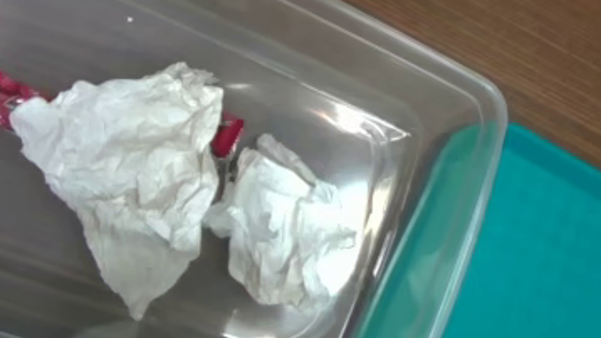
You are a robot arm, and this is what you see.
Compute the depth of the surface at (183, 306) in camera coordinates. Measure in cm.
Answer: Roughly 32.6cm from the viewpoint.
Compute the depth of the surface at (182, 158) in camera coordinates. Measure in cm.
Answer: Roughly 29.0cm from the viewpoint.
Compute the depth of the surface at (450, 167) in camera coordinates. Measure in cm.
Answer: Roughly 33.2cm from the viewpoint.
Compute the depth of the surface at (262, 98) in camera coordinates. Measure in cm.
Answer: Roughly 34.1cm from the viewpoint.
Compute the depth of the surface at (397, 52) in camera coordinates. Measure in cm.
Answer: Roughly 25.5cm from the viewpoint.
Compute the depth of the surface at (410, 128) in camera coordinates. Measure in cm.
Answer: Roughly 34.8cm from the viewpoint.
